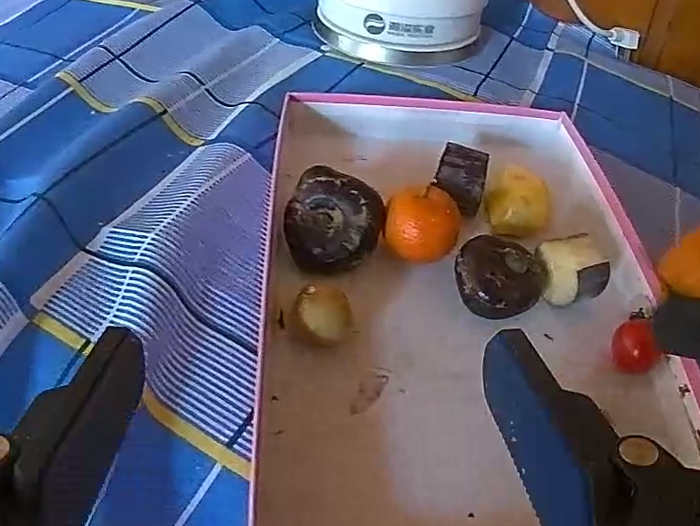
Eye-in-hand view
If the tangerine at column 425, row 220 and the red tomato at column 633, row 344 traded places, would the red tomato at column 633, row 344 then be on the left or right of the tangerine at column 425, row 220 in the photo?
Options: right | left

left

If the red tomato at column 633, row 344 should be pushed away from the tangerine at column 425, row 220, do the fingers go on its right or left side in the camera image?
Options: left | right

left

